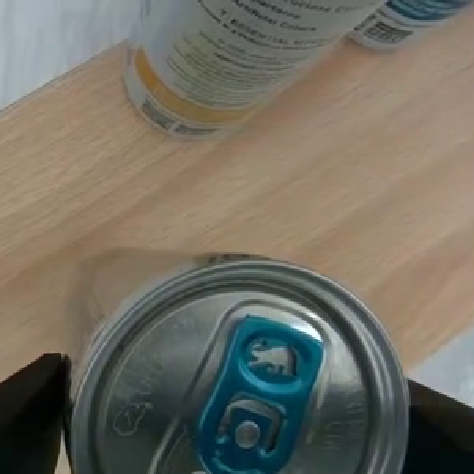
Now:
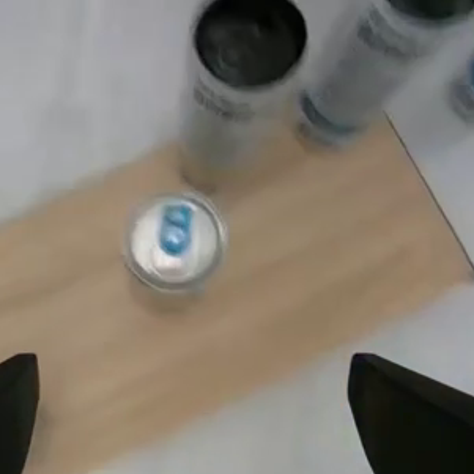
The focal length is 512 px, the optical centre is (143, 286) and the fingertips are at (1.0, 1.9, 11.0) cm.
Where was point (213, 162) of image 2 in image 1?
[226, 94]
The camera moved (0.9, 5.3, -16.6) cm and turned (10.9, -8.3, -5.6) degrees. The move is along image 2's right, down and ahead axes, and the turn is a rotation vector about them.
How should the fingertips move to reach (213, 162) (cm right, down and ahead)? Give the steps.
Same point in image 1: (226, 94)
Lens distortion: small
Corrected for the turn = (226, 94) rotated by (-10.9, 8.3, 5.6) degrees = (312, 206)
Shift in x = 312 - 213 = 99 px
Pixels from centre = 312 - 143 = 169 px
Depth = (focal length * move right - pixels from centre * move ahead) / shift = (512 * 0.9 - 169 * (-16.6)) / 99 = (460.8 - (-2805.4)) / 99 = 3266.2 / 99 = 33.0 cm
Right of the camera = (x - centre x) * depth / focal length = (213 - 143) * 33.0 / 512 = 4.5 cm
Down from the camera = (y - centre y) * depth / focal length = (162 - 286) * 33.0 / 512 = -8.0 cm
Offset = (right, down, depth) - fingertips = (4.5, -8.0, 33.0) - (1.0, 1.9, 11.0) = (3.5, -9.9, 22.0) cm
Between the fingers? no
